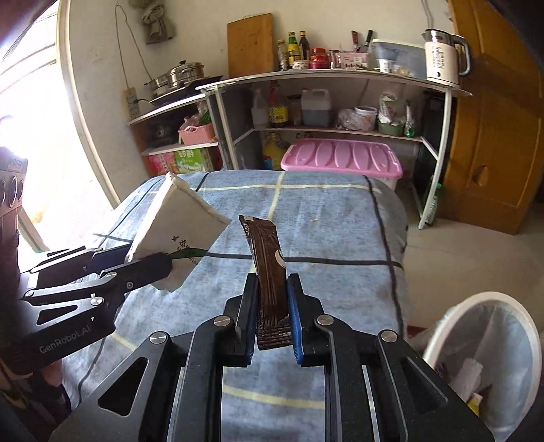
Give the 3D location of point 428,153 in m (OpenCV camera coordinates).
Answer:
(0.824, -0.394, 0.806)

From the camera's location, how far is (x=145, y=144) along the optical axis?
1.178 meters

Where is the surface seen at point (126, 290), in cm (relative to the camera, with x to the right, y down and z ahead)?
(-8.7, 3.7, 10.1)

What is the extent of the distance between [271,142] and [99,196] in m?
1.230

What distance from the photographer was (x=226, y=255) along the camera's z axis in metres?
0.262

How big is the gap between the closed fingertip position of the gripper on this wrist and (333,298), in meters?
0.094

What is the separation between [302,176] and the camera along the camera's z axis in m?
0.367

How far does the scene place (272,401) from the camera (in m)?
0.129

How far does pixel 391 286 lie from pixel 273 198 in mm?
224

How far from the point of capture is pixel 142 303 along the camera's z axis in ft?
0.713

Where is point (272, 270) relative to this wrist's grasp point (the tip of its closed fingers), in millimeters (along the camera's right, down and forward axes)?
(0, -12, -6)

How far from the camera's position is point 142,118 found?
956 millimetres

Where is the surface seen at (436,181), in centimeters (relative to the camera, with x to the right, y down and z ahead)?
(73.1, -20.8, 69.2)

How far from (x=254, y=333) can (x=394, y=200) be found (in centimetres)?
39.0

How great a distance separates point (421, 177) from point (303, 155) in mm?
720

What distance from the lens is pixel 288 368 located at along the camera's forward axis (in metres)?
0.150

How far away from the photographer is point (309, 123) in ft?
3.382

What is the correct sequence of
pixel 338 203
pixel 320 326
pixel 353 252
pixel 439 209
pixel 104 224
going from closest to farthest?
1. pixel 320 326
2. pixel 353 252
3. pixel 338 203
4. pixel 104 224
5. pixel 439 209

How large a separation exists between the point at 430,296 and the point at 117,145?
1.846 meters

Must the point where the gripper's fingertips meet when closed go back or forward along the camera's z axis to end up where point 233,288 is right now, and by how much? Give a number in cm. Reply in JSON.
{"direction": "forward", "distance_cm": 9.1}

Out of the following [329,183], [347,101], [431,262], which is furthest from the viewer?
[347,101]

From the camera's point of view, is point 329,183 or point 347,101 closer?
point 329,183

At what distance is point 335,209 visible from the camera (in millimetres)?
293

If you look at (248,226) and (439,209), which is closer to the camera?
(248,226)

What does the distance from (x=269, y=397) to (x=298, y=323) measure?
11.5cm

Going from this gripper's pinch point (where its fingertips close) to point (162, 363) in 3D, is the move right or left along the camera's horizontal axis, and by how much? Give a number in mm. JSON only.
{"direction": "left", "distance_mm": 38}

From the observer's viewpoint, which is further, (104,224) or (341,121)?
(341,121)
